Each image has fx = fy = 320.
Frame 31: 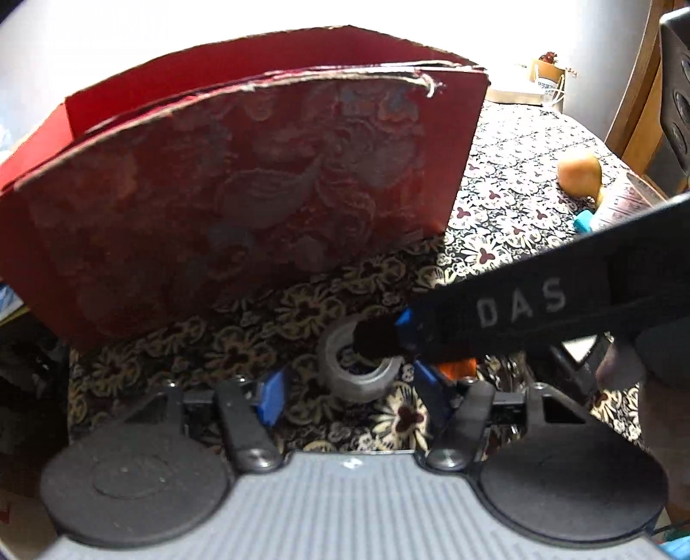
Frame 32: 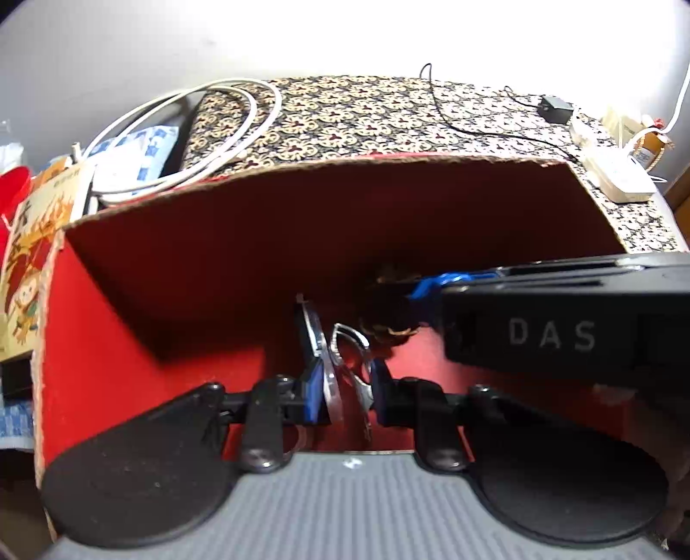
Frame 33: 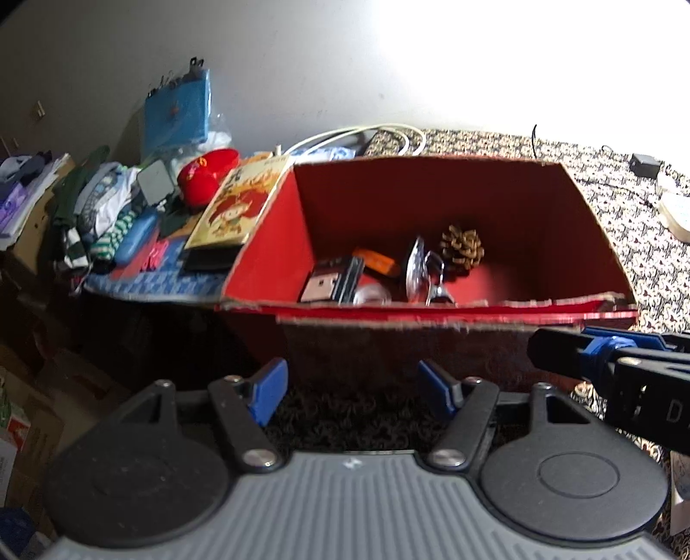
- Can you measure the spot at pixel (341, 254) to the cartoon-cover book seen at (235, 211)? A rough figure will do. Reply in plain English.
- My estimate is 8 in.
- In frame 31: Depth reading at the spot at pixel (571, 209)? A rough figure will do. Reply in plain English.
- The camera is 11 in from the spot at pixel (571, 209).
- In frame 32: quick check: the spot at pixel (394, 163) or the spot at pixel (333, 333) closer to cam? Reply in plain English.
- The spot at pixel (394, 163) is closer.
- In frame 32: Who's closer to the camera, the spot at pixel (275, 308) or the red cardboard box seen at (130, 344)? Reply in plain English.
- It's the red cardboard box seen at (130, 344).
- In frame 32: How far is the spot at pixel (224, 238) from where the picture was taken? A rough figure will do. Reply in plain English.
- Its depth is about 6 in.
